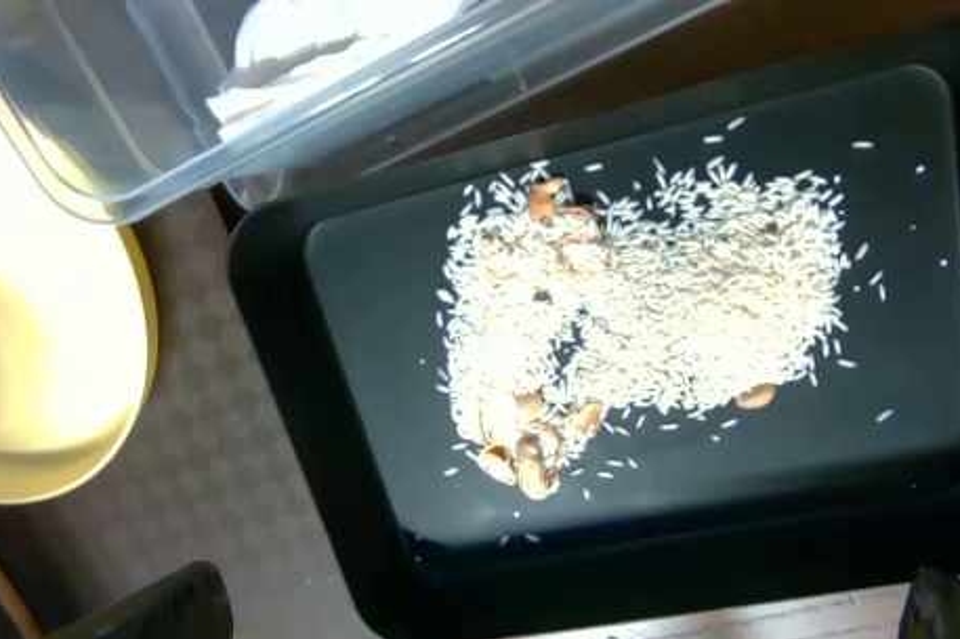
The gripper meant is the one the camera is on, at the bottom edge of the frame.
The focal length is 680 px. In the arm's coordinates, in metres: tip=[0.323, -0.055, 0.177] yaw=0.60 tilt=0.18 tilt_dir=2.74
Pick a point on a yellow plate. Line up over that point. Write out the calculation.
Yellow plate: at (24, 314)
Going straight down, the gripper lands at: (605, 337)
Gap right in the picture ≈ -0.258 m
Gap up in the picture ≈ 0.003 m
Picture right, in the arm's axes = (cos(yaw), sin(yaw)) = (cos(0.60), sin(0.60)) = (0.825, 0.565)
Picture up, in the arm's axes = (-sin(yaw), cos(yaw)) = (-0.565, 0.825)
Move = gap right * picture right + gap up * picture up = -0.258 * (0.825, 0.565) + 0.003 * (-0.565, 0.825) = (-0.215, -0.143) m
Goal = tip + move = (0.323, -0.055) + (-0.215, -0.143) = (0.108, -0.198) m
Distance to move = sqrt((-0.215)^2 + (-0.143)^2) = 0.258 m
Lined up before the move (within 0.02 m)? 0.258 >= 0.02, so no
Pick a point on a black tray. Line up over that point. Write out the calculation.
Black tray: at (830, 501)
Going straight down, the gripper lands at: (605, 337)
Gap right in the picture ≈ 0.096 m
Gap up in the picture ≈ -0.069 m
Picture right, in the arm's axes = (cos(yaw), sin(yaw)) = (cos(0.60), sin(0.60)) = (0.825, 0.565)
Picture up, in the arm's axes = (-sin(yaw), cos(yaw)) = (-0.565, 0.825)
Move = gap right * picture right + gap up * picture up = 0.096 * (0.825, 0.565) + (-0.069) * (-0.565, 0.825) = (0.118, -0.003) m
Goal = tip + move = (0.323, -0.055) + (0.118, -0.003) = (0.441, -0.058) m
Distance to move = sqrt(0.118^2 + (-0.003)^2) = 0.118 m
Lined up before the move (within 0.02 m)? 0.118 >= 0.02, so no
